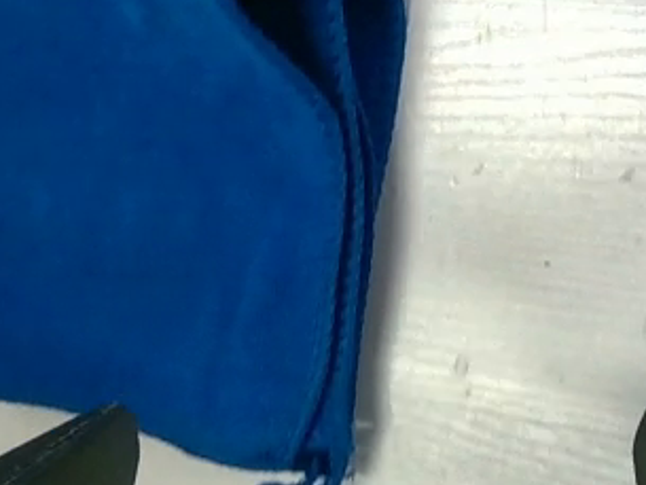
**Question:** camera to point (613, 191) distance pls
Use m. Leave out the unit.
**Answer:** 0.188

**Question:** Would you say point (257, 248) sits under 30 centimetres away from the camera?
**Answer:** yes

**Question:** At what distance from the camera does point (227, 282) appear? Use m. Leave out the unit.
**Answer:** 0.225

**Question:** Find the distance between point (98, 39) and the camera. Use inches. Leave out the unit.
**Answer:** 9.2

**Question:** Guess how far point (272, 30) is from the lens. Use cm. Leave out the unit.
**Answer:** 20.6

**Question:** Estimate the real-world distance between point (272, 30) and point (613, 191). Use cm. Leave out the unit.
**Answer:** 8.9

